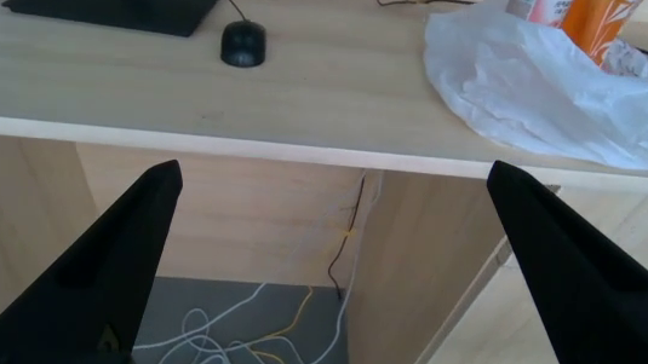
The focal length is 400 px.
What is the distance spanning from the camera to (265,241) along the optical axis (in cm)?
111.9

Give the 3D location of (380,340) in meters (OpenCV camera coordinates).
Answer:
(0.129, 0.350, 0.874)

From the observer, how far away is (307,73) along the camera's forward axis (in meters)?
0.443

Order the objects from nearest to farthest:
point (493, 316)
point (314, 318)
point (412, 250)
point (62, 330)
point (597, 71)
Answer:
point (62, 330) → point (597, 71) → point (493, 316) → point (412, 250) → point (314, 318)

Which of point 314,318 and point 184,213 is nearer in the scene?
point 184,213

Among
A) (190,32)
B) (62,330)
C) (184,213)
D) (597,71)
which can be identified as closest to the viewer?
(62,330)

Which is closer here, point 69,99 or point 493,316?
point 69,99

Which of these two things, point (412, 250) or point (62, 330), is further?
point (412, 250)

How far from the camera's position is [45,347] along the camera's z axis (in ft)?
0.214

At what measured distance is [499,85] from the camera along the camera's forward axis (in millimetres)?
386

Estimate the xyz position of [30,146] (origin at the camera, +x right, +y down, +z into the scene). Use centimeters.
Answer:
(-53.8, -6.5, 71.7)

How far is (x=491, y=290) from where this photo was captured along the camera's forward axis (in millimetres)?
507

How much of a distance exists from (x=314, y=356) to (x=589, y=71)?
3.332 ft

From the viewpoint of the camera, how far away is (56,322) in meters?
0.070

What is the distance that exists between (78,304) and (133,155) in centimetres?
91.8

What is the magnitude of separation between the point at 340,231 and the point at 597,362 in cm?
101.5

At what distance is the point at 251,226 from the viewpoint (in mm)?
1079

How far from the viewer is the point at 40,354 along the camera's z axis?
0.210 feet

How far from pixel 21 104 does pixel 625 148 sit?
1.685 ft

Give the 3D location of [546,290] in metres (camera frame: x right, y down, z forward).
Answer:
(0.057, 0.028, 0.103)

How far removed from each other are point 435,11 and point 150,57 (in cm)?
45.9

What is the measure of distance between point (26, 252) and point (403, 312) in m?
0.735

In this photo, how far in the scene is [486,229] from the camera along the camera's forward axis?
505 millimetres
